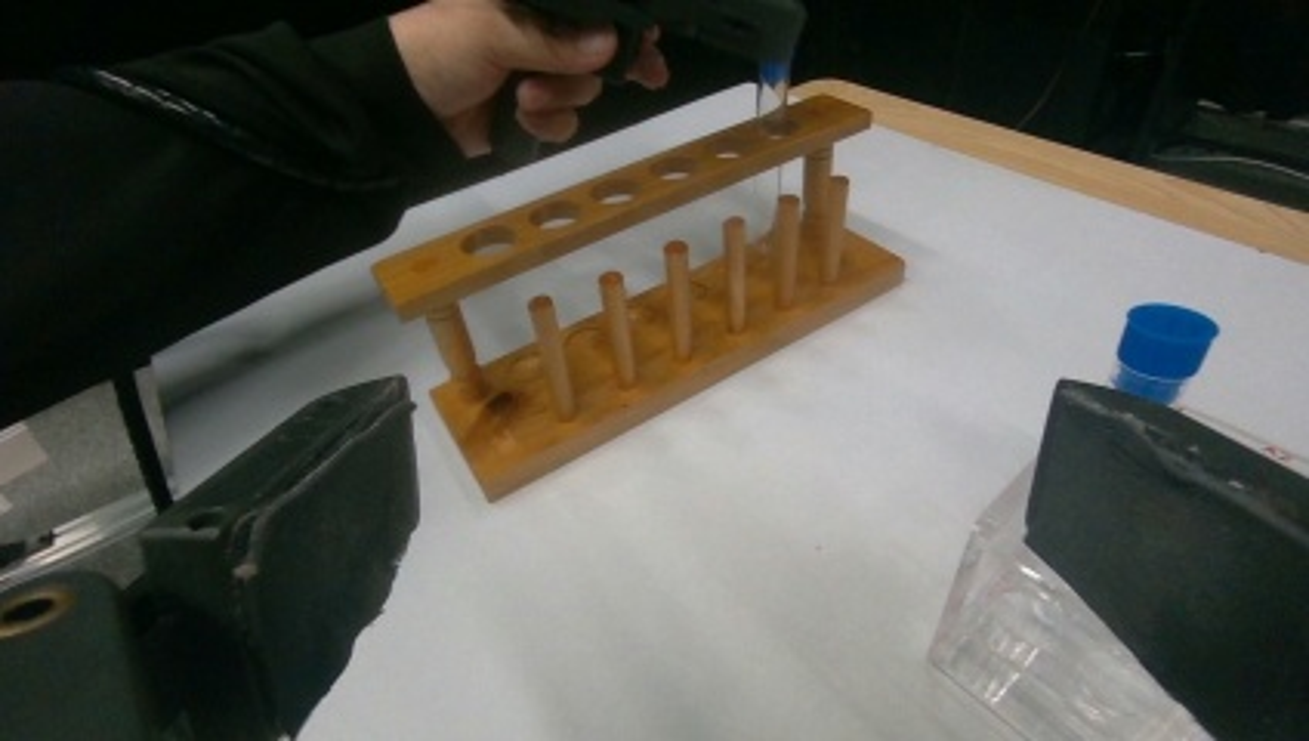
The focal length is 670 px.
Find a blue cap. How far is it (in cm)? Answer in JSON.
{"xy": [1171, 331], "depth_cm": 14.3}
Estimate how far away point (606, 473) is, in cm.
28.0
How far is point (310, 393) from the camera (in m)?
0.339
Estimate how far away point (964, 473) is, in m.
0.262
